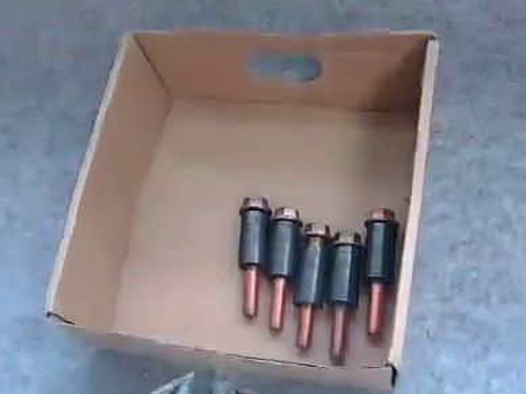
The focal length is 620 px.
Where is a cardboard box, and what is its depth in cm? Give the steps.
Location: (93, 228)
Edge pixels: (220, 367), (262, 34)
Apparent span = √((262 - 220)² + (367 - 34)²) = 336 px
True span ≈ 19.6 cm
Depth = focal length × true span / apparent span = 620 × 19.6 / 336 = 36.2 cm
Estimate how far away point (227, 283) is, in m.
0.387
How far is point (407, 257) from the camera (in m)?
0.299
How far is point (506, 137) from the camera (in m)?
0.372
